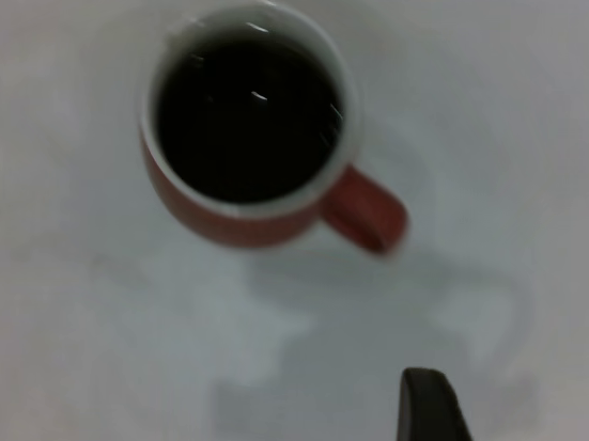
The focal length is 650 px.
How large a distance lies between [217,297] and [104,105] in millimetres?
97

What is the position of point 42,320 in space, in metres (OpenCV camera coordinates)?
(-0.104, 0.042, 0.268)

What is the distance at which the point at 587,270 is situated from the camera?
0.966ft

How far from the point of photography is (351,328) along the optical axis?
0.920 ft

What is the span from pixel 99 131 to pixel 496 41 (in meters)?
0.183

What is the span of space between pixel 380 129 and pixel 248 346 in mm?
112

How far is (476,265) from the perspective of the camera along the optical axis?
290 millimetres

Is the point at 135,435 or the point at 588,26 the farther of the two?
the point at 588,26

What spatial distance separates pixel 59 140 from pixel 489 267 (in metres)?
0.194

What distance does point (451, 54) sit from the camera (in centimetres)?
30.1

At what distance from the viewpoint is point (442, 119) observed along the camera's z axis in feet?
0.973

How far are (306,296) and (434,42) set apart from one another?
0.130m

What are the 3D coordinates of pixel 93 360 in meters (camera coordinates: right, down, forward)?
(-0.083, 0.058, 0.268)

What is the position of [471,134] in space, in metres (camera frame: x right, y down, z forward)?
(0.080, -0.039, 0.297)

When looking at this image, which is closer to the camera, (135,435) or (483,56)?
(135,435)

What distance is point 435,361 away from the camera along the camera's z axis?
282mm

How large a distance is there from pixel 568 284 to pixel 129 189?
19.7 cm

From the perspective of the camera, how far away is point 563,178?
11.76 inches

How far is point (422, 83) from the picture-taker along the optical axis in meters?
0.298

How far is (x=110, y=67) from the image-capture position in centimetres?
28.4
